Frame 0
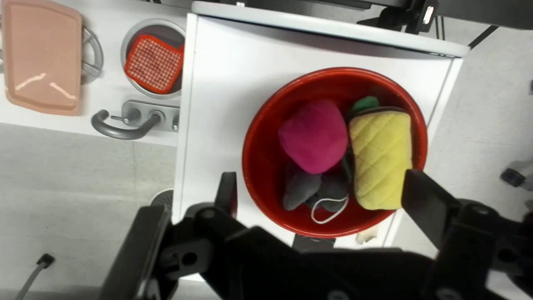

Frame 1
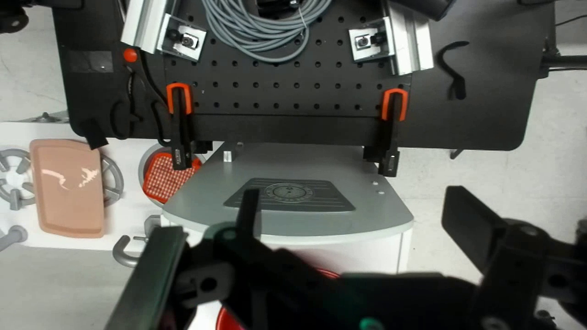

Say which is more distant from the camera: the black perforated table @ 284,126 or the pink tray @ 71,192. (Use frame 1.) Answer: The pink tray
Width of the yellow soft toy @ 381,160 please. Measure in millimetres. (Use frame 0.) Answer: About 45 millimetres
